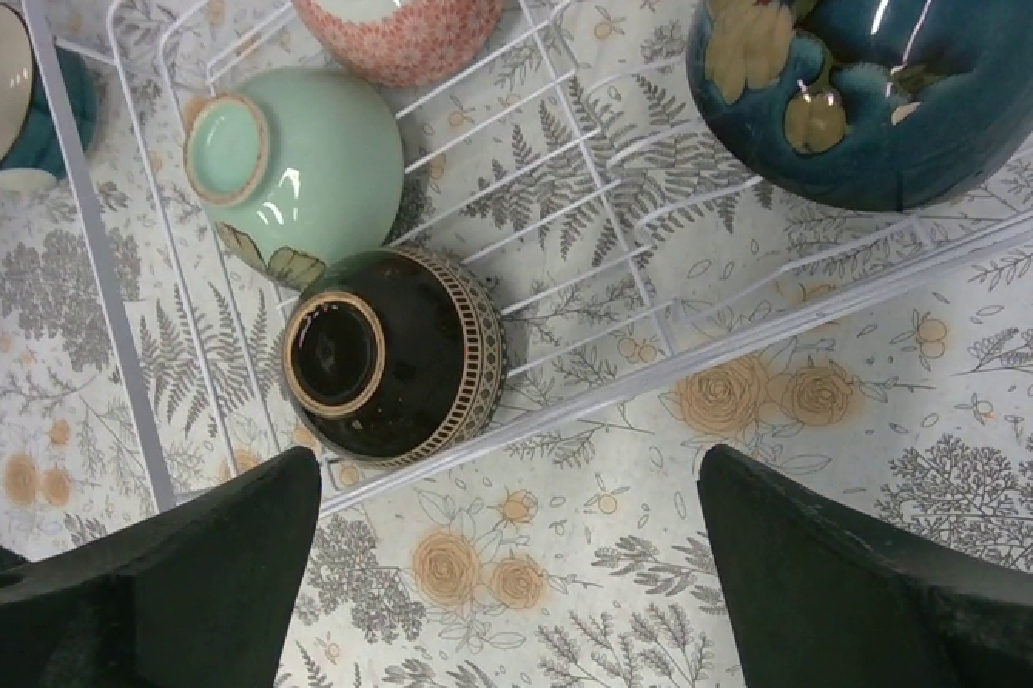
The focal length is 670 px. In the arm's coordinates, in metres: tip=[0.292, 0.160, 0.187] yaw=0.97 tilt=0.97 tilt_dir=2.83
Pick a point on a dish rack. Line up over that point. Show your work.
Dish rack: at (699, 317)
Spot straight below the gripper: (660, 430)
Offset right in the image ≈ 0.018 m
Offset up in the image ≈ 0.053 m
Image right, in the arm's axes = (cos(yaw), sin(yaw)) = (cos(0.97), sin(0.97)) = (0.565, 0.825)
Image up, in the arm's axes = (-sin(yaw), cos(yaw)) = (-0.825, 0.565)
Move = offset right × image right + offset up × image up = 0.018 × (0.565, 0.825) + 0.053 × (-0.825, 0.565) = (-0.034, 0.045) m
Target = tip + move = (0.292, 0.160) + (-0.034, 0.045) = (0.258, 0.205) m
Length of the move = √((-0.034)² + 0.045²) = 0.056 m
Already lined up (within 0.02 m)? 0.056 ≥ 0.02, so no
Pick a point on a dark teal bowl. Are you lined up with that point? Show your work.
Dark teal bowl: at (939, 73)
Spot straight below the gripper: (660, 430)
Offset right in the image ≈ 0.099 m
Offset up in the image ≈ 0.104 m
Image right, in the arm's axes = (cos(yaw), sin(yaw)) = (cos(0.97), sin(0.97)) = (0.565, 0.825)
Image up, in the arm's axes = (-sin(yaw), cos(yaw)) = (-0.825, 0.565)
Move = offset right × image right + offset up × image up = 0.099 × (0.565, 0.825) + 0.104 × (-0.825, 0.565) = (-0.030, 0.140) m
Target = tip + move = (0.292, 0.160) + (-0.030, 0.140) = (0.262, 0.300) m
Length of the move = √((-0.030)² + 0.140²) = 0.143 m
Lined up (within 0.02 m)? 0.143 ≥ 0.02, so no
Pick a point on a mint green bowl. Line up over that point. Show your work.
Mint green bowl: at (295, 168)
Spot straight below the gripper: (660, 430)
Offset right in the image ≈ -0.151 m
Offset up in the image ≈ 0.121 m
Image right, in the arm's axes = (cos(yaw), sin(yaw)) = (cos(0.97), sin(0.97)) = (0.565, 0.825)
Image up, in the arm's axes = (-sin(yaw), cos(yaw)) = (-0.825, 0.565)
Move = offset right × image right + offset up × image up = -0.151 × (0.565, 0.825) + 0.121 × (-0.825, 0.565) = (-0.185, -0.056) m
Target = tip + move = (0.292, 0.160) + (-0.185, -0.056) = (0.107, 0.104) m
Length of the move = √((-0.185)² + (-0.056)²) = 0.193 m
Already lined up (within 0.02 m)? 0.193 ≥ 0.02, so no
